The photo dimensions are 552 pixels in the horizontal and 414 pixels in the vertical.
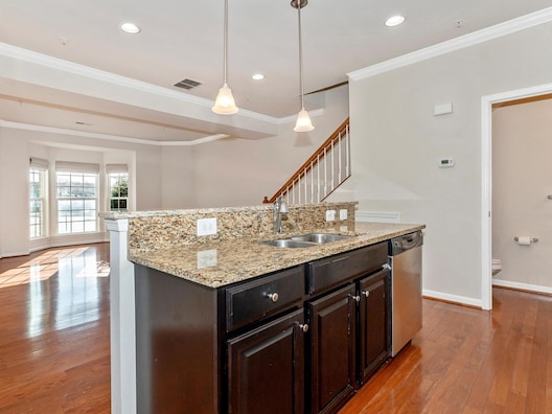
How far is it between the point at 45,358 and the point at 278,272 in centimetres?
218

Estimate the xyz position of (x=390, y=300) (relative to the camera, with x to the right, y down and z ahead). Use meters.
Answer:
(0.77, 0.64, 2.19)

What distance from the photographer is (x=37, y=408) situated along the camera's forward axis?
175cm

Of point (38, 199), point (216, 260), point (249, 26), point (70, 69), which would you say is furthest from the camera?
point (38, 199)

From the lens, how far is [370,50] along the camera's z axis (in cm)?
360

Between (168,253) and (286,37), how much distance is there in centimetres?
277

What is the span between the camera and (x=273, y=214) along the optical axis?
7.03ft

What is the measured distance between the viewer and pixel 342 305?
1695 millimetres

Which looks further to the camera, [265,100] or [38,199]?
[38,199]

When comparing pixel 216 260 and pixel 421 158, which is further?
pixel 421 158

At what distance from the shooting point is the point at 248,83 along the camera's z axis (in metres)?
4.58

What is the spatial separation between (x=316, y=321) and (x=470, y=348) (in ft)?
5.76

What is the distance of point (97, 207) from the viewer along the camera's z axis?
26.2ft

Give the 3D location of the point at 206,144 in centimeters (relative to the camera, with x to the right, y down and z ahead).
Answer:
(-190, -169, 839)

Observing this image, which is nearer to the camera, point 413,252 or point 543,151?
point 413,252

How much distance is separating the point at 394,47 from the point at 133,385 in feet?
12.7

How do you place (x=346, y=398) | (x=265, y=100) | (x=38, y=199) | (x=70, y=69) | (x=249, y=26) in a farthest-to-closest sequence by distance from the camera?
(x=38, y=199)
(x=265, y=100)
(x=70, y=69)
(x=249, y=26)
(x=346, y=398)

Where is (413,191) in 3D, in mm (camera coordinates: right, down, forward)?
(1604, -179, 3782)

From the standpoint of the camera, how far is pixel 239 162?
299 inches

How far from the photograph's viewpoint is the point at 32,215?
670 cm

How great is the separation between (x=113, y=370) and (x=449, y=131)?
12.2 feet

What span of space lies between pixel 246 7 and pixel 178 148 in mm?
6486

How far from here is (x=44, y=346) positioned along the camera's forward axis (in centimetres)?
245
